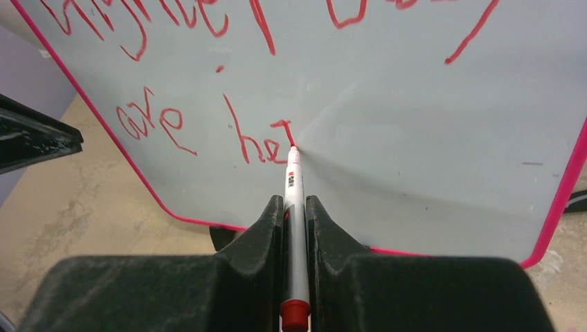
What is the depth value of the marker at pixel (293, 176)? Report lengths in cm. The camera is 16.7cm from the marker at pixel (293, 176).
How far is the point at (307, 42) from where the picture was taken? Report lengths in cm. 15.8cm or so.
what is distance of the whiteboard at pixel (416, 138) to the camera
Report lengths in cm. I'd say 17.2cm.
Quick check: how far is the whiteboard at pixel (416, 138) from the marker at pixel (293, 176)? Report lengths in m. About 0.073m.
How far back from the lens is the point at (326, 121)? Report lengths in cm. Around 18.6cm.
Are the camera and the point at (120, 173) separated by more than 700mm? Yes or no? no
